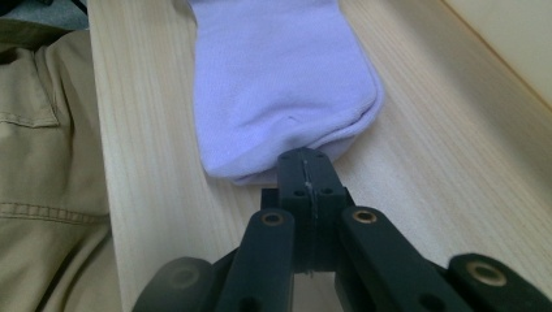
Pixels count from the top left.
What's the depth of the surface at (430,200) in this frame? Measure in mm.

around 112 mm

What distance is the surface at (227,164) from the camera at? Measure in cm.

around 10.6 cm

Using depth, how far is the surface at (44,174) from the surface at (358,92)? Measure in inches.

around 9.4 in

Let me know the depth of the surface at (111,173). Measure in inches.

around 5.3 in

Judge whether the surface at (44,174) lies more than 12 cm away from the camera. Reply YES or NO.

YES

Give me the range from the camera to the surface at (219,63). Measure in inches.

around 5.8 in

